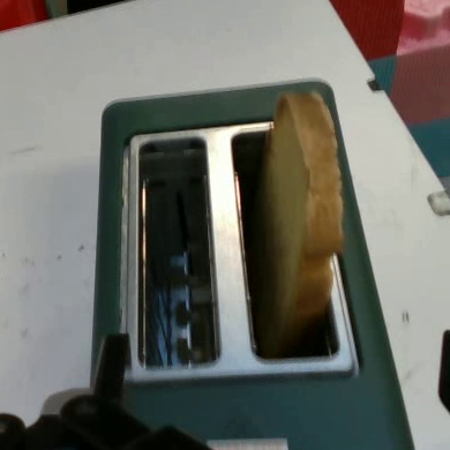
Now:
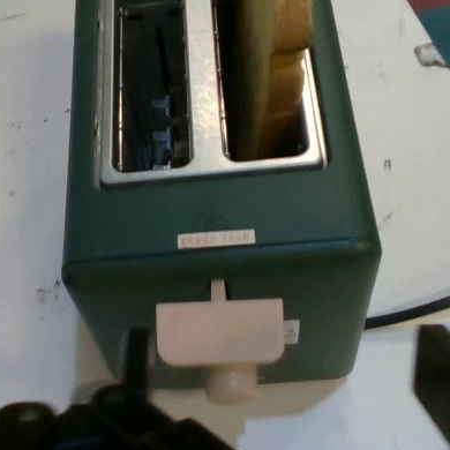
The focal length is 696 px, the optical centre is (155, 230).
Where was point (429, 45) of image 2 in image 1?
[442, 194]
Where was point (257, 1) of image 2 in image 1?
[283, 192]
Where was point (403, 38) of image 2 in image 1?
[416, 186]
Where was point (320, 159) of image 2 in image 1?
[351, 366]
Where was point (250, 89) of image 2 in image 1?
[275, 273]
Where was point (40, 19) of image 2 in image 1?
[56, 151]
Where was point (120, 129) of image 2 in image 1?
[145, 313]
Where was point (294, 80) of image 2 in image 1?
[323, 280]
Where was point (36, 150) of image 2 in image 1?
[49, 289]
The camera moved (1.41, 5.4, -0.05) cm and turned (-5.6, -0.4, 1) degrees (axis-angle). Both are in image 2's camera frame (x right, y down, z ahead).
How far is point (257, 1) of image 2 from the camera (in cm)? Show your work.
Match in image 1: (283, 192)
Lens distortion: small
With the camera's turn undone = (283, 192) rotated by (5.6, 0.4, -1) degrees = (288, 121)
Disparity in y = 121 - 1 = 120 px
Pixels from centre = 121 - 230 = -109 px
Depth = (focal length · move down - pixels from centre · move ahead) / disparity = (696 · 5.4 - (-109) · (-0.05)) / 120 = (3758.4 - 5.45) / 120 = 3752.95 / 120 = 31.3 cm
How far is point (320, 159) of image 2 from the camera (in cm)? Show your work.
Match in image 1: (351, 366)
Lens distortion: small
With the camera's turn undone = (351, 366) rotated by (5.6, 0.4, -1) degrees = (355, 293)
Disparity in y = 293 - 159 = 134 px
Pixels from centre = 293 - 230 = 63 px
Depth = (focal length · move down - pixels from centre · move ahead) / disparity = (696 · 5.4 - 63 · (-0.05)) / 134 = (3758.4 - (-3.15)) / 134 = 3761.55 / 134 = 28.1 cm
